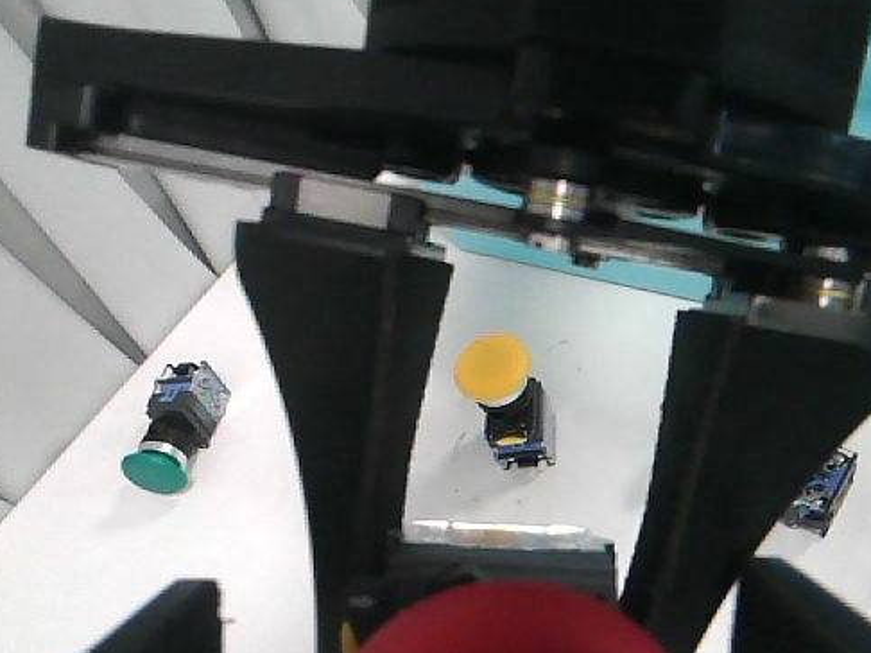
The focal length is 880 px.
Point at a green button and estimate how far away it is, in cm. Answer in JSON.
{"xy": [165, 451], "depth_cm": 49.3}
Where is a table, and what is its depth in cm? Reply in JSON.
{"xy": [76, 574], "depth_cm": 50.4}
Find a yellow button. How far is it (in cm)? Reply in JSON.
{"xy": [495, 368], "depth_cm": 41.1}
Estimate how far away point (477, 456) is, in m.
0.48
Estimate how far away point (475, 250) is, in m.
0.56
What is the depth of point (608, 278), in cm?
51.6
